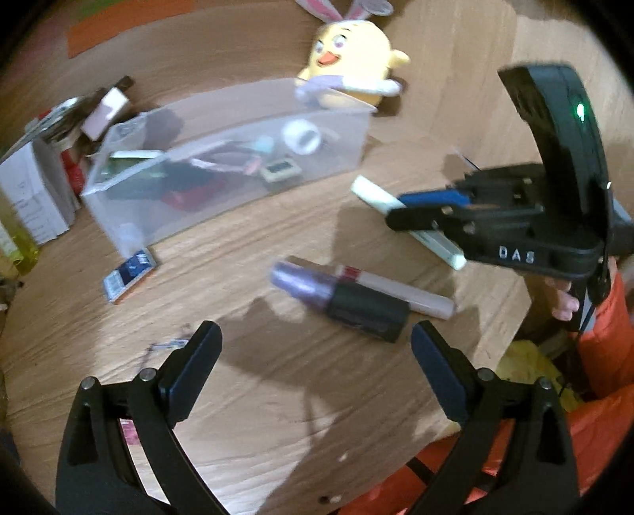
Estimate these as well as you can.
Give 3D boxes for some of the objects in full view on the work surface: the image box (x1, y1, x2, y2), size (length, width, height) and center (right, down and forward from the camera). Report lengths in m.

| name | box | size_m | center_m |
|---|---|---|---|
| black and purple tube | [271, 261, 410, 342] | [0.085, 0.022, 0.026] | [0.010, 0.027, 0.144] |

